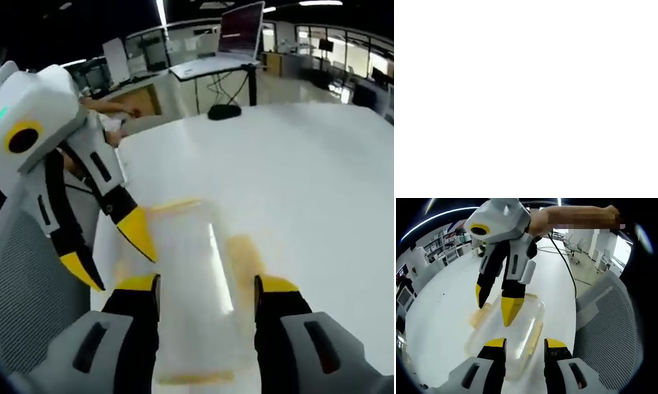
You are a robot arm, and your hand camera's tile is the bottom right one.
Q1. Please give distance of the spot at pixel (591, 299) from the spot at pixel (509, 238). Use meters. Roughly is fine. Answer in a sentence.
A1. It's about 0.28 metres.

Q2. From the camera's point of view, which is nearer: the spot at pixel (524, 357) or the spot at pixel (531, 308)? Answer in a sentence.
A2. That's the spot at pixel (524, 357).

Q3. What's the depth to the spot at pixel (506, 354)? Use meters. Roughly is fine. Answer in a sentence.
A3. It's about 0.16 metres away.

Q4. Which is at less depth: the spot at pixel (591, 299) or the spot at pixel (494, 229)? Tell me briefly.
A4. The spot at pixel (494, 229), I think.

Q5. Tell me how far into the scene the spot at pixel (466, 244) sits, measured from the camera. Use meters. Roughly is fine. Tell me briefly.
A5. Close to 2.07 metres.

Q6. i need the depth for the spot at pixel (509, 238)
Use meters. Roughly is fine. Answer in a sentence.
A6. That's 0.09 metres.

